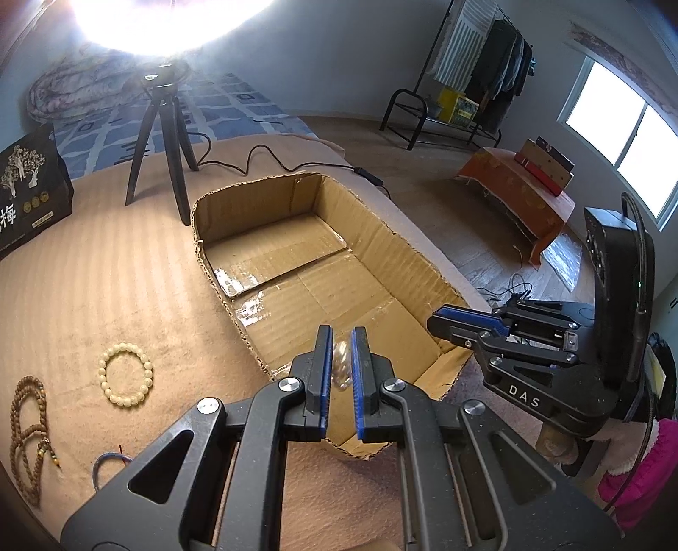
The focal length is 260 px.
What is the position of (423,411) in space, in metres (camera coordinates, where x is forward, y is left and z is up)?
(0.065, -0.024, -0.042)

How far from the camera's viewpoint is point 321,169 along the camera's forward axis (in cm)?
44.9

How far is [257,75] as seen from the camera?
46.59 inches

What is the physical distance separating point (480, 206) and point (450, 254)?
64.0 centimetres

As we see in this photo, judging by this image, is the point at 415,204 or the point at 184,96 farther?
the point at 415,204

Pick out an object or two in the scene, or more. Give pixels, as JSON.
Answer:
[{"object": "cream bead bracelet", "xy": [125, 375]}, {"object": "brown bead strand", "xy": [25, 428]}]

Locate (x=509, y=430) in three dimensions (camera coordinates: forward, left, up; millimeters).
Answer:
(52, -48, -46)

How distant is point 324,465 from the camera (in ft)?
0.526

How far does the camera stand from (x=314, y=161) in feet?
1.511

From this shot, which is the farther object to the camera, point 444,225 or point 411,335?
point 444,225

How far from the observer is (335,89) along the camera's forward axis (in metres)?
1.527

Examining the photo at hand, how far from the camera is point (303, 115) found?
1.578 meters

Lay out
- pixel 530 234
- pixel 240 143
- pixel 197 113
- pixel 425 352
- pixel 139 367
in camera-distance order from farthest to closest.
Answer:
pixel 530 234, pixel 197 113, pixel 240 143, pixel 425 352, pixel 139 367

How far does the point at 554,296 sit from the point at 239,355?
4.743 ft

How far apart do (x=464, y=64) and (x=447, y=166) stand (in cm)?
86.1

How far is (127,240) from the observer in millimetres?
238

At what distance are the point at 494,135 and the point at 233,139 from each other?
2895mm

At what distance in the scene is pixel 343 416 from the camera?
185mm
